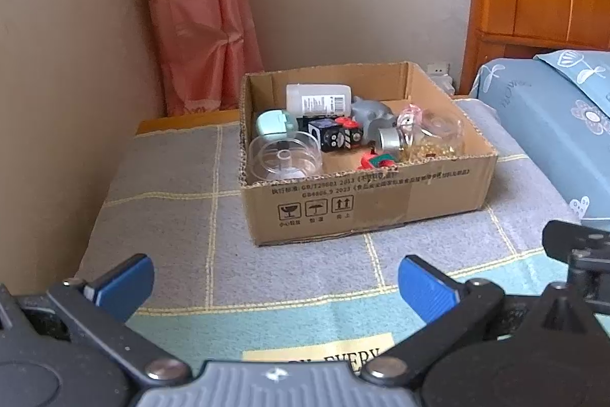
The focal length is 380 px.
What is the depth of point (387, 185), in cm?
33.0
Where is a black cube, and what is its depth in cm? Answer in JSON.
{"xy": [333, 134], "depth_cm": 42.7}
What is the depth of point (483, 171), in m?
0.333
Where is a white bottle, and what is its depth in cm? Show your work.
Pixel: (318, 99)
Opposite edges: (286, 100), (351, 100)
Size in the image = 351 - 286 = 65 px
Real size ~ 8.4 cm
Distance from the camera = focal length * real size / size in the image = 380 * 8.4 / 65 = 49.1 cm
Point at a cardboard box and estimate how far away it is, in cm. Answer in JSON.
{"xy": [382, 203], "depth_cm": 34.3}
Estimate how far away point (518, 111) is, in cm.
81.8
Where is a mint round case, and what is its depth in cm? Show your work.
Pixel: (272, 124)
Opposite edges: (255, 124), (294, 119)
Size in the image = sqrt((294 - 255)**2 + (124 - 119)**2) = 39 px
Real size ~ 4.7 cm
Distance from the camera = focal length * real size / size in the image = 380 * 4.7 / 39 = 45.8 cm
